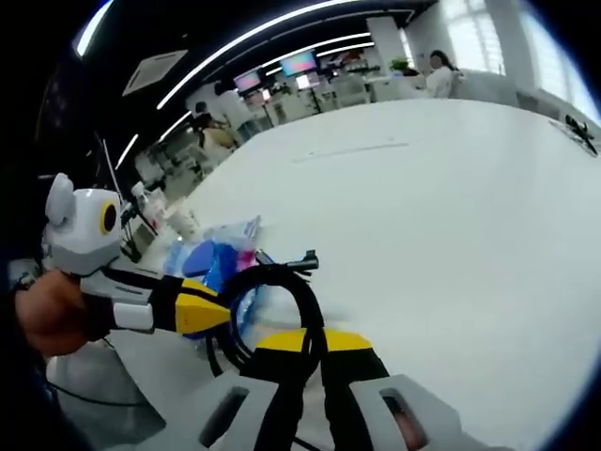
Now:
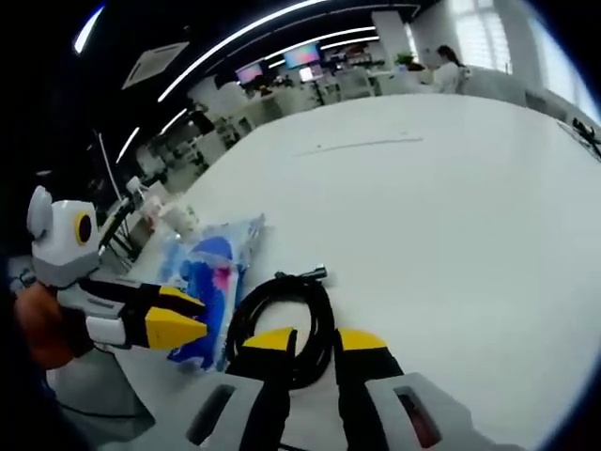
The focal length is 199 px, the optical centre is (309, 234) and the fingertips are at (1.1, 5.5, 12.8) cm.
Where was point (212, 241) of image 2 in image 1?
[212, 242]
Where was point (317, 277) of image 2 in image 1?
[308, 268]
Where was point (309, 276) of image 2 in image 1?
[298, 266]
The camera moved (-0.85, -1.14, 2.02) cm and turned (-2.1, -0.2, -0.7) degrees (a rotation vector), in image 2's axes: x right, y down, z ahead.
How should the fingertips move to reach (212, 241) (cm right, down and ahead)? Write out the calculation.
Match in image 1: (212, 242)
Lens distortion: small
Corrected for the turn = (212, 242) rotated by (2.1, 0.2, 0.7) degrees = (213, 234)
Shift in y = 234 - 241 = -7 px, too small to triangulate
Depth by eye ≈ 29.3 cm
Right of the camera ≈ -15.7 cm
Down from the camera ≈ 1.1 cm
From the fingertips = (right, down, depth) - fingertips = (-15.7, 1.1, 29.3) - (1.1, 5.5, 12.8) = (-16.8, -4.4, 16.5) cm
If I closed now, would that point be between the fingertips? no
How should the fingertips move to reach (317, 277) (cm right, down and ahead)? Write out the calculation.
Match in image 1: (308, 268)
Lens distortion: small
Corrected for the turn = (308, 268) rotated by (2.1, 0.2, 0.7) degrees = (308, 261)
Shift in y = 261 - 277 = -16 px
Pixels from centre = 261 - 234 = 27 px
Depth = (focal length × move down - pixels from centre × move ahead) / shift = (199 × (-1.14) - 27 × 2.02) / (-16) = (-226.86 - 54.54) / (-16) = -281.4 / (-16) = 17.6 cm
Right of the camera = (x - centre x) × depth / focal length = (317 - 309) × 17.6 / 199 = 0.7 cm
Down from the camera = (y - centre y) × depth / focal length = (277 - 234) × 17.6 / 199 = 3.8 cm
From the fingertips = (right, down, depth) - fingertips = (0.7, 3.8, 17.6) - (1.1, 5.5, 12.8) = (-0.4, -1.7, 4.8) cm
If I closed now, would that point be between the fingertips? no
